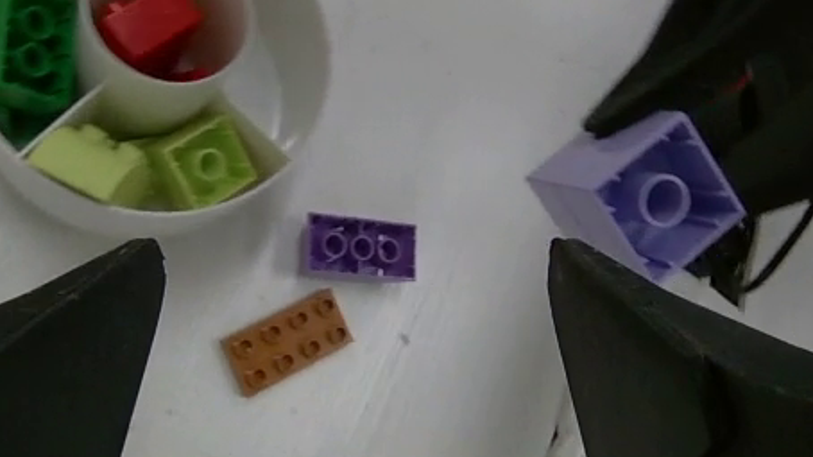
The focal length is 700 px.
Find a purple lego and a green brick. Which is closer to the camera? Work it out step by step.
Purple lego: pixel (645, 194), depth ~ 17.3 cm
Green brick: pixel (20, 65), depth ~ 26.9 cm
Comparison: 17.3 < 26.9
Closer: purple lego
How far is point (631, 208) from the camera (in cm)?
17.5
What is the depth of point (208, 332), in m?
0.353
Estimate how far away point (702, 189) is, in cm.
17.9
